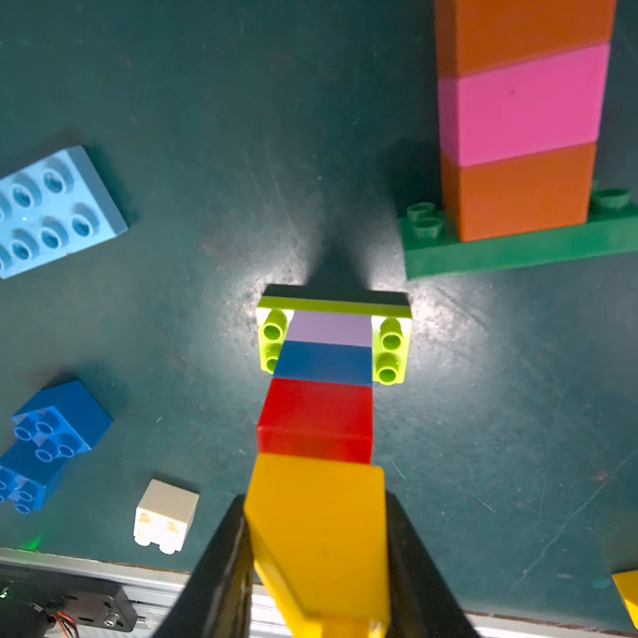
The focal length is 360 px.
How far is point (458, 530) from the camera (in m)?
0.214
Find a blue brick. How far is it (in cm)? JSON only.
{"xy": [43, 213], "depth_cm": 14.0}
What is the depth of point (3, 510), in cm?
28.1
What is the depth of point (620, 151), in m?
0.113
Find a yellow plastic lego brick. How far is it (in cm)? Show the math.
Position in the image: (316, 503)
Opposite edges: (252, 548), (386, 542)
Apparent size = √((386 - 252)² + (548 - 542)²) = 134 px
Physical size ≈ 2.9 cm
Distance from the camera = focal length × physical size / apparent size = 360 × 2.9 / 134 = 7.8 cm
